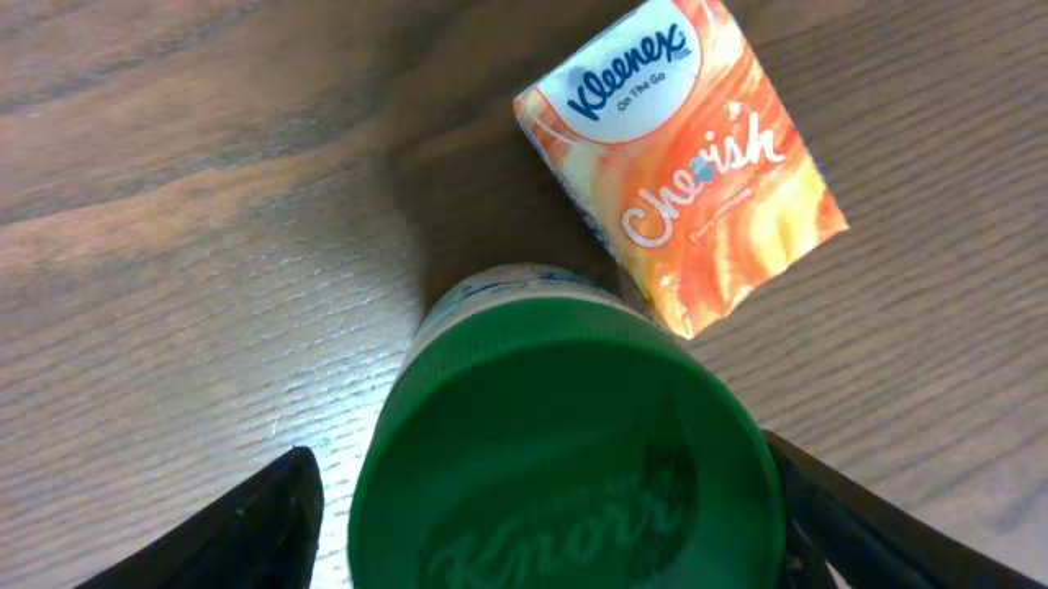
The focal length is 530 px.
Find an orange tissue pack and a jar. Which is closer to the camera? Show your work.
Orange tissue pack: at (680, 156), depth ≈ 12.5 cm
Jar: at (564, 450), depth ≈ 7.4 cm
Depths: 7.4 < 12.5
Closer: jar
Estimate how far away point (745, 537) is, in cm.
7.6
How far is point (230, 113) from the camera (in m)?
0.144
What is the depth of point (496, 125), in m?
0.149
